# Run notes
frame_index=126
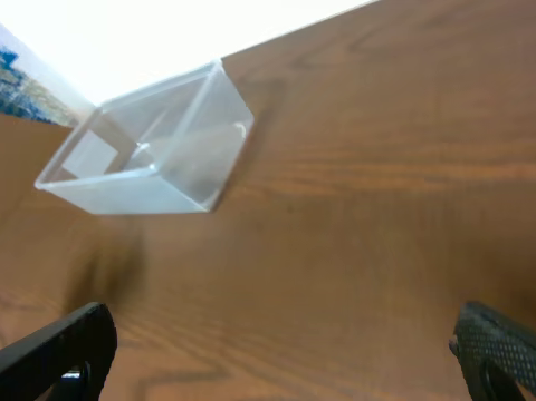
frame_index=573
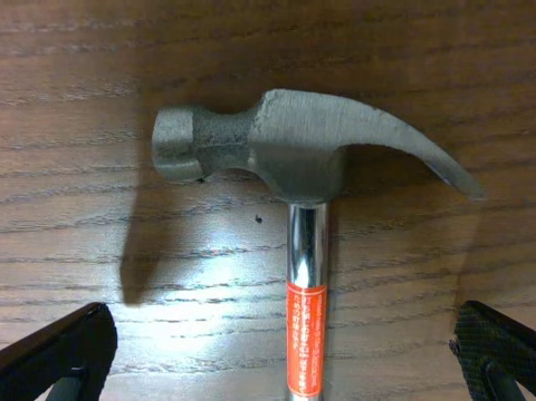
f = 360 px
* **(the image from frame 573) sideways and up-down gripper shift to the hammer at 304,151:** Right by 0.5 cm, then up by 4.9 cm.
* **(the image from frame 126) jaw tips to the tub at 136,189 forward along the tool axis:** 31.9 cm.
